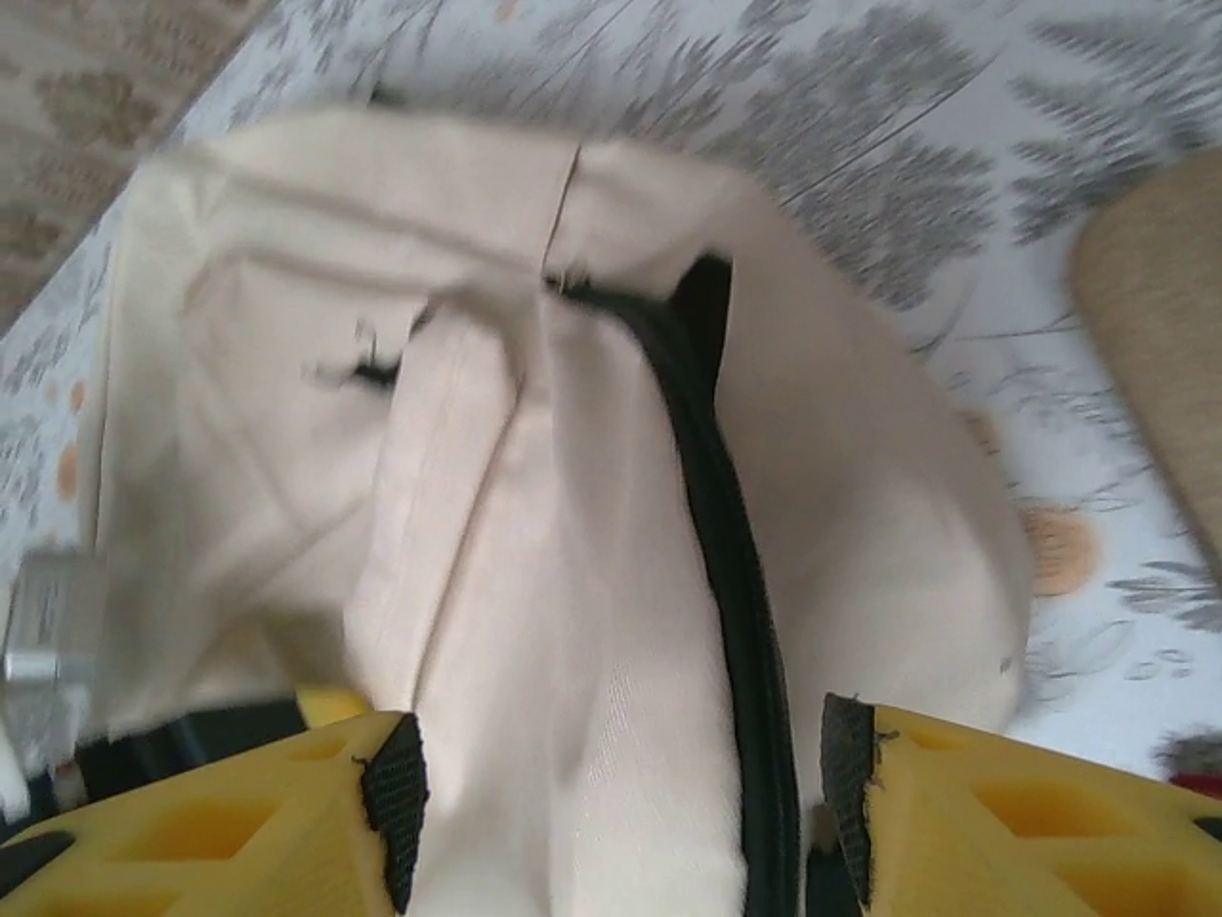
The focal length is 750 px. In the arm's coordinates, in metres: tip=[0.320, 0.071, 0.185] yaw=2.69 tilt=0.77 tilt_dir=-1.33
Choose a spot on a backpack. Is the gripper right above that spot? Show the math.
Backpack: at (392, 300)
Spot straight below the gripper: (770, 678)
Error right in the picture ~ -0.180 m
Error up in the picture ~ 0.127 m
Picture right, in the arm's axes = (cos(yaw), sin(yaw)) = (cos(2.69), sin(2.69)) = (-0.900, 0.436)
Picture up, in the arm's axes = (-sin(yaw), cos(yaw)) = (-0.436, -0.900)
Move = error right * picture right + error up * picture up = -0.180 * (-0.900, 0.436) + 0.127 * (-0.436, -0.900) = (0.107, -0.193) m
Goal = tip + move = (0.320, 0.071) + (0.107, -0.193) = (0.427, -0.122) m
Distance to move = sqrt(0.107**2 + (-0.193)**2) = 0.221 m
Lined up (within 0.02 m)? 0.221 >= 0.02, so no
